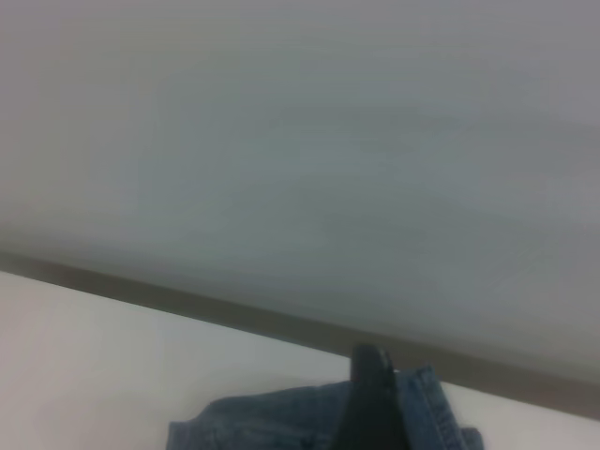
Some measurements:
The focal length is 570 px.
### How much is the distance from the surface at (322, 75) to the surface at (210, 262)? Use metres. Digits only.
0.328

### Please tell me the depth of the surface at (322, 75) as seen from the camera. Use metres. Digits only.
0.465

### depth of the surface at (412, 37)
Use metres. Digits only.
0.418

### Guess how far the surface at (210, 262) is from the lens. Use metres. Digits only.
0.715

